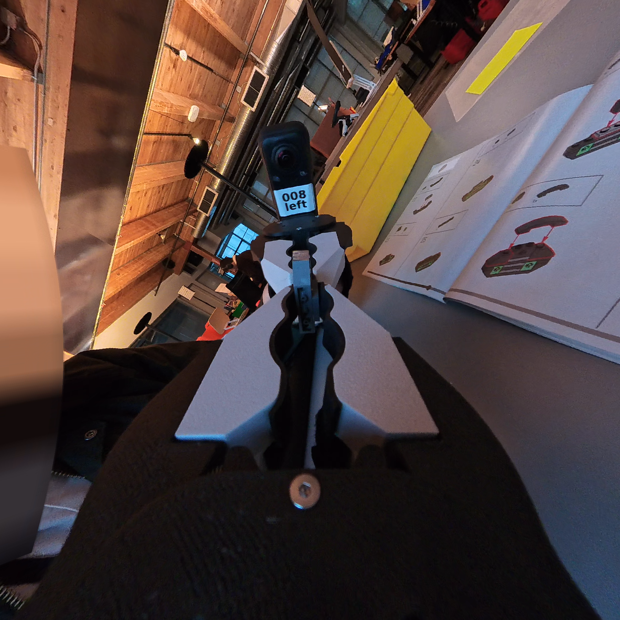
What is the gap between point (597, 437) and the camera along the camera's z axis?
9.4cm

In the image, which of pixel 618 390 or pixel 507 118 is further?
pixel 507 118

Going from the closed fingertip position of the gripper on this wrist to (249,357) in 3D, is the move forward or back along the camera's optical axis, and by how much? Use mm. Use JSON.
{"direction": "back", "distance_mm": 66}

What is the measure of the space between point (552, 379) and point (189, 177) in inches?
128.07

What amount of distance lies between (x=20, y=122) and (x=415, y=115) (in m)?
3.707

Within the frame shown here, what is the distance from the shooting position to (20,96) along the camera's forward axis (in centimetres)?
227.4

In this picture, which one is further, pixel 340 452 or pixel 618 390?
pixel 340 452

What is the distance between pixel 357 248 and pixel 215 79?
659.2 centimetres

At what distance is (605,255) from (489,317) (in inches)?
2.24

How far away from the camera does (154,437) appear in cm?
6.4

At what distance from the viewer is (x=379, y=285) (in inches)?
12.46

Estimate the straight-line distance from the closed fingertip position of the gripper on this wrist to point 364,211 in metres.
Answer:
0.294

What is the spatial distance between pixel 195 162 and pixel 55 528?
3077 millimetres

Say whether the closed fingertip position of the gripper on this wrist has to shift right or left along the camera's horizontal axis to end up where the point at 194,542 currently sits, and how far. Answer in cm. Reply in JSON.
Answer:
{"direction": "left", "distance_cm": 1.8}

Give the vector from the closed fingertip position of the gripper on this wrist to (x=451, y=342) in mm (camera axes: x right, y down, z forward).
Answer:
(96, 35, 21)

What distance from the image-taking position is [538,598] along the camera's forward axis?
0.126ft

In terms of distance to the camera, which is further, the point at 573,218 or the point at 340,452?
the point at 340,452

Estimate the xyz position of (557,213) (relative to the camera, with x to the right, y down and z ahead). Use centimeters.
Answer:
(13.3, -5.2, 13.9)

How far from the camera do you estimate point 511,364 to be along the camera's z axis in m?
0.133

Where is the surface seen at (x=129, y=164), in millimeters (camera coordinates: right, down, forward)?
(-1877, -1517, 2712)

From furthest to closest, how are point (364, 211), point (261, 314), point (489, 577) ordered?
point (364, 211), point (261, 314), point (489, 577)

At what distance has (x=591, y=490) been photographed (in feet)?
0.292

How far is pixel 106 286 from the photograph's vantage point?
3617 mm

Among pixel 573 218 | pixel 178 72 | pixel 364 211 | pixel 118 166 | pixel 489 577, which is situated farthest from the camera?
pixel 178 72

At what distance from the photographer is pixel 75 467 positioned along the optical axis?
0.911ft

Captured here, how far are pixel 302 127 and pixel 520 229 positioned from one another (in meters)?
0.183

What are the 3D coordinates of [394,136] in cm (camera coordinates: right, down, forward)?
(13.7, -28.0, 42.1)
